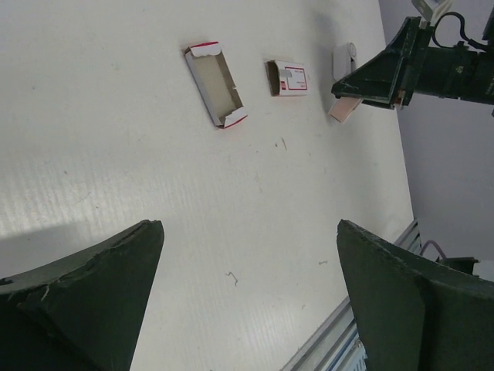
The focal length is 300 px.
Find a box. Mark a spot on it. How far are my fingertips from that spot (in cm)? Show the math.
Where the fingertips would meet: at (247, 225), depth ≈ 14.9 cm
Box: at (204, 58), depth ≈ 27.3 cm
Ahead = object depth − fingertip depth = 27.3 − 14.9 = 12.4 cm
Right of the fingertips ≈ -3.8 cm
Down from the fingertips ≈ -13.6 cm
Total distance = √(ahead² + right² + down²) = √(12.4² + (-3.8)² + (-13.6)²) = 18.8 cm
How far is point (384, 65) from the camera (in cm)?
38.0
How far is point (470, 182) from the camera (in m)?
0.672
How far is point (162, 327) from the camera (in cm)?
22.1
